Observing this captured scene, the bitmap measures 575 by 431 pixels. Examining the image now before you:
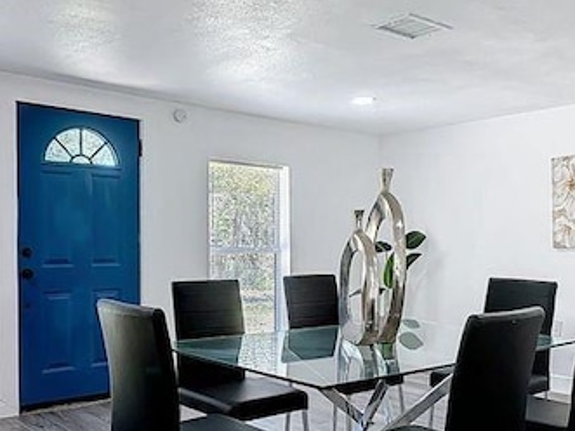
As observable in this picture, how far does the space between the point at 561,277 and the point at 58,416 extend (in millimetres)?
3928

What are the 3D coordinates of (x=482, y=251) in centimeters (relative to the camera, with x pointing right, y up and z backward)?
(171, -32, -575)

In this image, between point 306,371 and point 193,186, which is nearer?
point 306,371

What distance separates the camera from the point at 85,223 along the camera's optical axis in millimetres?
4510

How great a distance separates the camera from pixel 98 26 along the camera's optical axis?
3.25 metres

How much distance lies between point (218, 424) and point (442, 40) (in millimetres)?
2321

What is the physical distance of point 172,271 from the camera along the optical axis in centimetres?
498

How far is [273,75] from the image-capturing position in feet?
13.9

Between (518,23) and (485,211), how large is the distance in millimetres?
2712

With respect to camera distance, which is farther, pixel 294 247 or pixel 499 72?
pixel 294 247

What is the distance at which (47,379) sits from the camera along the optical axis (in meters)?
4.31

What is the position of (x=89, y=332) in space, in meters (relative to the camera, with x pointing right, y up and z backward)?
(-1.41, -0.83, -4.51)

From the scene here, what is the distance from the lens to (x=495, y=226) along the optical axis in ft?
18.6

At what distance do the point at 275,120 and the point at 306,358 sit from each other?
343 centimetres

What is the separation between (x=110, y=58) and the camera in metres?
3.81

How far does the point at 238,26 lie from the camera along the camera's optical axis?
128 inches

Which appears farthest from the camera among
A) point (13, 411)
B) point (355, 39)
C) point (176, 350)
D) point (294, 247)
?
point (294, 247)

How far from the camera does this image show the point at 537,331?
2.08 meters

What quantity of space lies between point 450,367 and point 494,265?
3.34 meters

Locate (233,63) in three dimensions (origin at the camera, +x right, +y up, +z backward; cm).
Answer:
(-33, 91, -392)

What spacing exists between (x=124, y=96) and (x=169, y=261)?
4.21 ft

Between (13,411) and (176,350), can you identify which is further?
(13,411)

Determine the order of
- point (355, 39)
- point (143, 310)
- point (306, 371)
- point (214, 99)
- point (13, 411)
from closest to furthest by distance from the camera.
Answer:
1. point (143, 310)
2. point (306, 371)
3. point (355, 39)
4. point (13, 411)
5. point (214, 99)
